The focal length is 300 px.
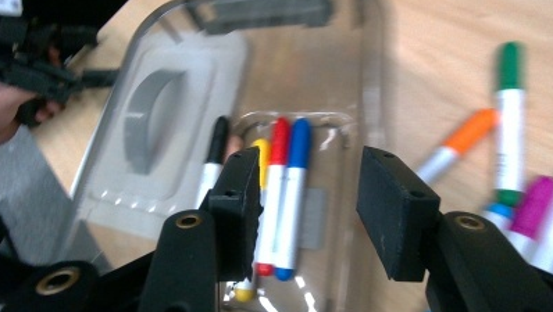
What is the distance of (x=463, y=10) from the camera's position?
0.279 meters

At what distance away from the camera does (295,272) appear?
9.60 inches

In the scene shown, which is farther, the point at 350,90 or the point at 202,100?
the point at 202,100

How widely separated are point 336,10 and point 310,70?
12.7cm

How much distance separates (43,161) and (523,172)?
1673mm

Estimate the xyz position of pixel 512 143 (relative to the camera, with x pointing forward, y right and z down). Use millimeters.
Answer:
(216, 172, -9)

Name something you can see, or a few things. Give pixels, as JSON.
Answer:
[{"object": "box", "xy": [360, 97]}]

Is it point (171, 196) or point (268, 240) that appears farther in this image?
point (171, 196)

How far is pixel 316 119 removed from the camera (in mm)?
286

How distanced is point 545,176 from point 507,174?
22 mm

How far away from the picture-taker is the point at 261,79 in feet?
1.051

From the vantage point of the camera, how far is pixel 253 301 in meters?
0.245

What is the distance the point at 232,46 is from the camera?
35.0cm

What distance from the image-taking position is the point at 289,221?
24.3 centimetres

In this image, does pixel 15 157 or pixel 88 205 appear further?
pixel 15 157

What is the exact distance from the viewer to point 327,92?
292 mm

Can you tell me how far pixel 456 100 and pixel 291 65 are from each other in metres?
0.158

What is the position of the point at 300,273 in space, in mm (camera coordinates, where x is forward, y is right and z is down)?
(243, 20, 95)
